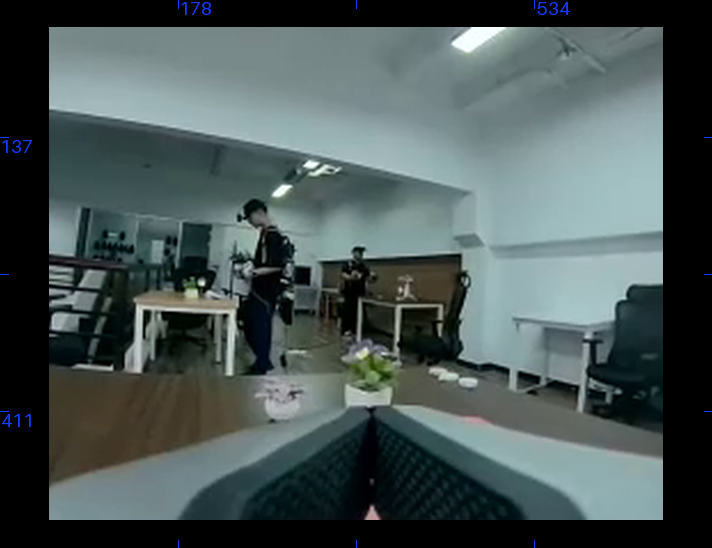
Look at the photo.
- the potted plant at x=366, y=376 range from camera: 0.6 meters
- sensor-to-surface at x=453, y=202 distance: 4.0 meters
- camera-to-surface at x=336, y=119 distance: 3.0 meters
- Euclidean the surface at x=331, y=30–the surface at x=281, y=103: 0.9 meters
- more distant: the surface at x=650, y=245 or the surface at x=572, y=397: The surface at x=572, y=397
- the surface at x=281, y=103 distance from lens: 2.7 meters
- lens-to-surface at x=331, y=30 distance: 2.7 meters
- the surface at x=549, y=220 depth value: 3.0 meters
